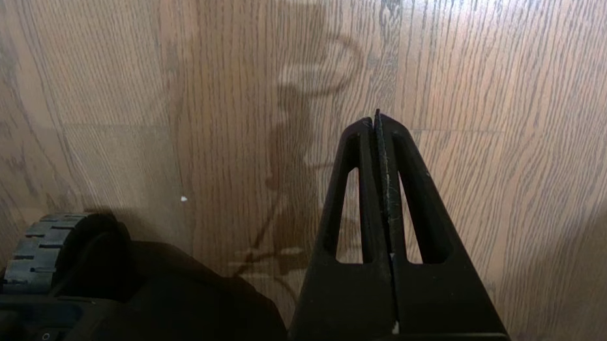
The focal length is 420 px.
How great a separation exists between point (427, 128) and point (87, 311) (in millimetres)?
370

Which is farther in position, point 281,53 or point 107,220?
point 107,220

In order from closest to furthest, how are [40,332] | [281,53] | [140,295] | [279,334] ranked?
1. [40,332]
2. [281,53]
3. [140,295]
4. [279,334]

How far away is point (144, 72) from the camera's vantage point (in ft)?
1.512

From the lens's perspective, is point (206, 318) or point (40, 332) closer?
point (40, 332)

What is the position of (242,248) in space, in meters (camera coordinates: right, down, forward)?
(-0.078, 0.098, 0.555)

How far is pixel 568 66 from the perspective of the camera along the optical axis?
41.0 centimetres

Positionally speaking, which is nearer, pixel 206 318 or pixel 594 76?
pixel 594 76

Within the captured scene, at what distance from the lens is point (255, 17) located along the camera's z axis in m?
0.421

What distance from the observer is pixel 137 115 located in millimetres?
485

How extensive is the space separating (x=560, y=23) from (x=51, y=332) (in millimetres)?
546

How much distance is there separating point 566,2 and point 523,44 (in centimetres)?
5.5

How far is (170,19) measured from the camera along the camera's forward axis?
43.1cm

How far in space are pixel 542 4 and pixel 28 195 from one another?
636 millimetres

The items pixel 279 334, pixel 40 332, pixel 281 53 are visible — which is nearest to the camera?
pixel 40 332

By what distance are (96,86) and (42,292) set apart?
218 millimetres

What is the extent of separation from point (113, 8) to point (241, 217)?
0.888 ft

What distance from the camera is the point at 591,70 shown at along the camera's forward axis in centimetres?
40.9

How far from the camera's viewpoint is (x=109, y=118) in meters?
0.491

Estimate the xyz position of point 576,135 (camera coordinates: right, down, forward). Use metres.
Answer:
(0.307, -0.039, 0.443)

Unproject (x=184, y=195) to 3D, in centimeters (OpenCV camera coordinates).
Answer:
(-14.5, 2.9, 52.8)

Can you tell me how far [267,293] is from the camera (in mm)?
585

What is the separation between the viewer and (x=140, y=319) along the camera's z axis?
1.298 ft
